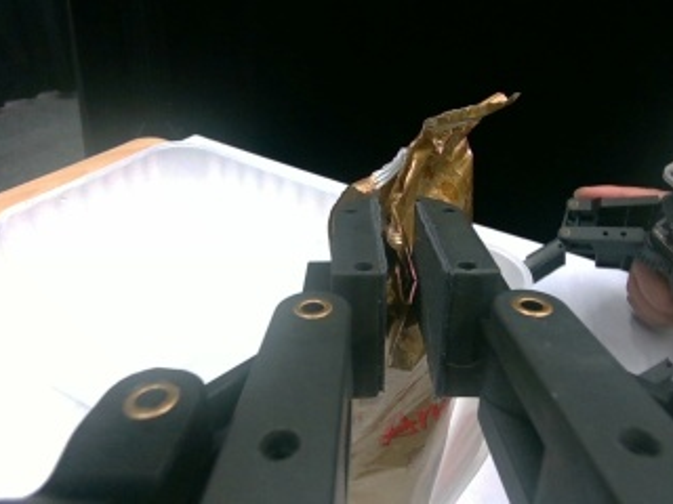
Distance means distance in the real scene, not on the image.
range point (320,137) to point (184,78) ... 464 mm
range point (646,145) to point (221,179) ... 846 mm
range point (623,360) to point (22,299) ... 369 mm
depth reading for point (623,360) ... 311 mm
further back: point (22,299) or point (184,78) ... point (184,78)
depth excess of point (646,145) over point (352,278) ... 769 mm
